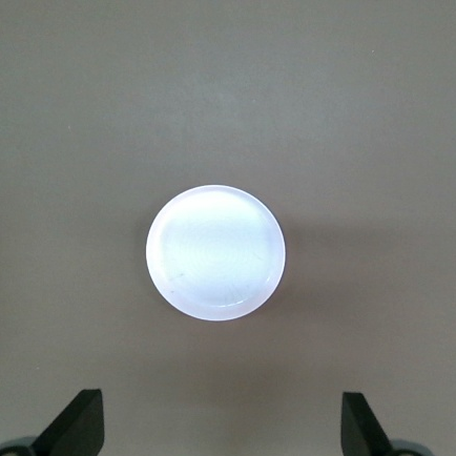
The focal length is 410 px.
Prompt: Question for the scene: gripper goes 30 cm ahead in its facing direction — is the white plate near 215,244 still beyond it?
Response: Yes.

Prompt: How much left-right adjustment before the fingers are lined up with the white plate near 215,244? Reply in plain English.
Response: Lining my fingers up with the white plate near 215,244 takes a sideways move of 3.5 cm to the left.

